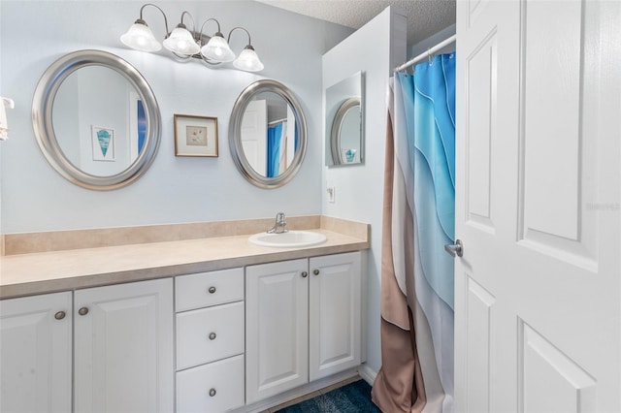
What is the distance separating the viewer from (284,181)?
2.15m

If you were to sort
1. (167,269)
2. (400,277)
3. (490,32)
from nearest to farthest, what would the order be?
(490,32) < (167,269) < (400,277)

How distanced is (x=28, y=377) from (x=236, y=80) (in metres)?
1.78

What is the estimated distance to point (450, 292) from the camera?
4.55 ft

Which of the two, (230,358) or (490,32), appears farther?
(230,358)

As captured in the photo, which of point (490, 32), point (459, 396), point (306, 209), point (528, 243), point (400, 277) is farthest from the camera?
point (306, 209)

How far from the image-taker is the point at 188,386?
1379 mm

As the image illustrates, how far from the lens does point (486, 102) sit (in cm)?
91

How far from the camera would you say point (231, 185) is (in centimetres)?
199

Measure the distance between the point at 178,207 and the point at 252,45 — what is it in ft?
3.92

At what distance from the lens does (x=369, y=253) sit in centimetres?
184

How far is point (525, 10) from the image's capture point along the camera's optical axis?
2.32 ft

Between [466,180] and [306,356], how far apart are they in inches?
49.5

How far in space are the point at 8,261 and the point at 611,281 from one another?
206cm

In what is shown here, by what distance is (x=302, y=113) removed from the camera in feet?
7.11

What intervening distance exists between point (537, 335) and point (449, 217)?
740 millimetres

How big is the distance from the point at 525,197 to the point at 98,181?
6.23ft

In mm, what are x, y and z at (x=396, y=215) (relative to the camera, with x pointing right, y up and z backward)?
(443, -48, -1540)

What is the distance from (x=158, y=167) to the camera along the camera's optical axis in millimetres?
1782

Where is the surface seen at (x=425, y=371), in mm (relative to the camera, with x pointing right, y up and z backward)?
(568, -817, -1475)

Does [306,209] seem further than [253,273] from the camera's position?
Yes

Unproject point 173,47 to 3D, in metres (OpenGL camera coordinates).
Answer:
(-0.76, 0.88, -1.66)

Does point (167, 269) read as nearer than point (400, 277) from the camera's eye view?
Yes
